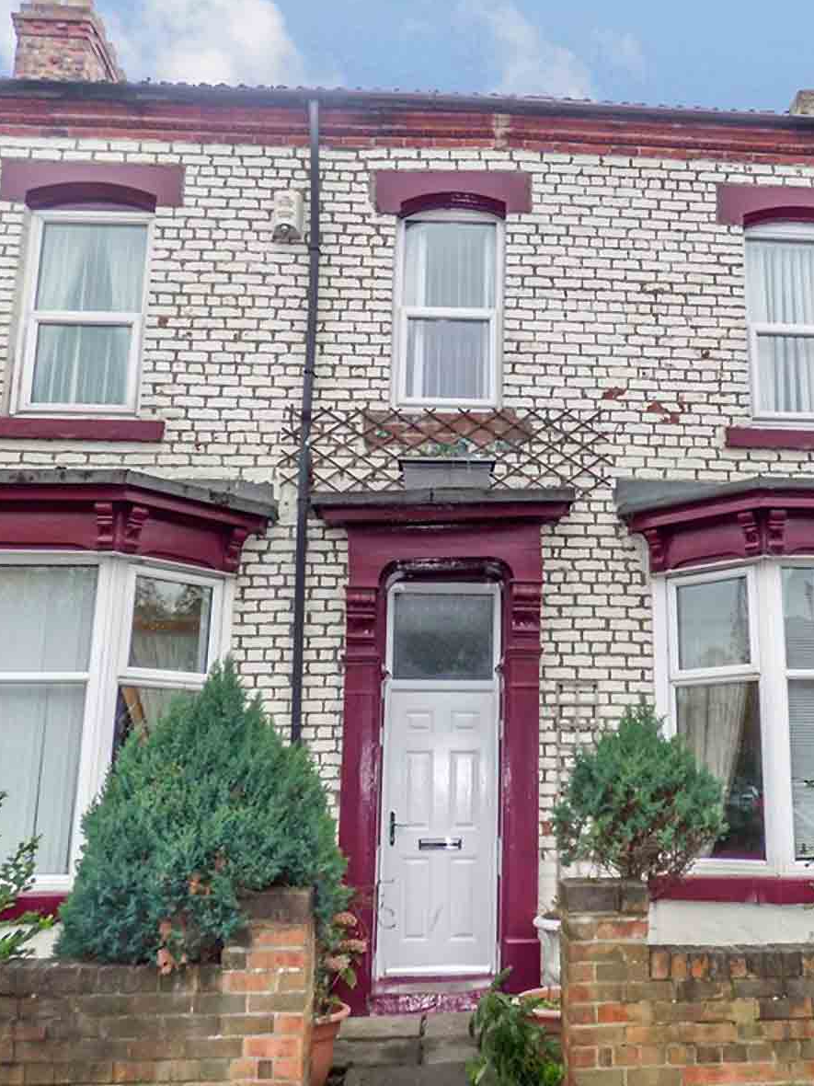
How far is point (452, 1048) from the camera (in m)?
5.570
